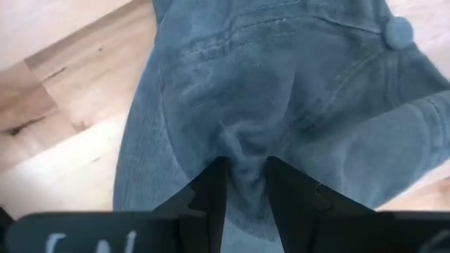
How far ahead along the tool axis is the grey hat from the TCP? 2 cm.
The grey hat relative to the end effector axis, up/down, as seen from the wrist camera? Up by 4 cm.
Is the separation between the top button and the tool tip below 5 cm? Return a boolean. False
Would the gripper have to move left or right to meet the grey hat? Right.
